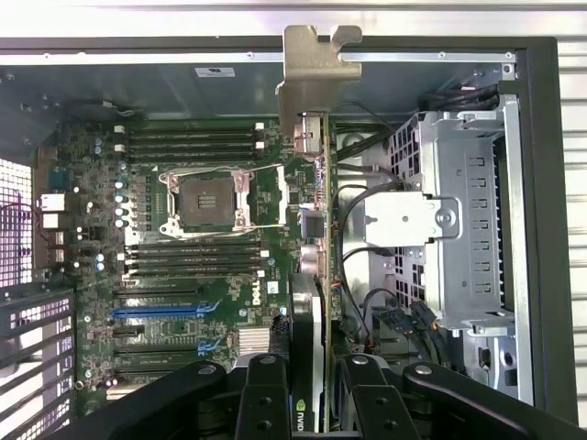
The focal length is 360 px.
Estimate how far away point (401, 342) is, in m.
0.32
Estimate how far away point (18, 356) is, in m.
0.30
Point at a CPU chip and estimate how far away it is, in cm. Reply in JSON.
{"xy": [206, 201], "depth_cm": 39.0}
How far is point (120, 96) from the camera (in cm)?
32.5
